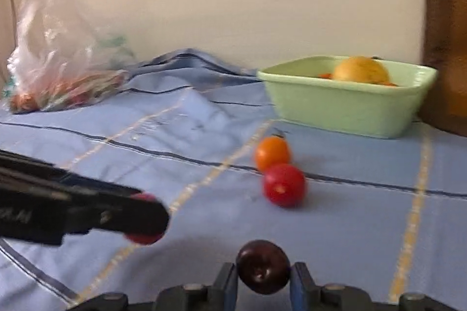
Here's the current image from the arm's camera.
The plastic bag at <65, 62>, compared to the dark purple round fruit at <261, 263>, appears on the left side in the image.
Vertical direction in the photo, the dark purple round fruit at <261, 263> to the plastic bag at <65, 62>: up.
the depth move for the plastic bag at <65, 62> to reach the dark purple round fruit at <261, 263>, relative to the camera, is closer
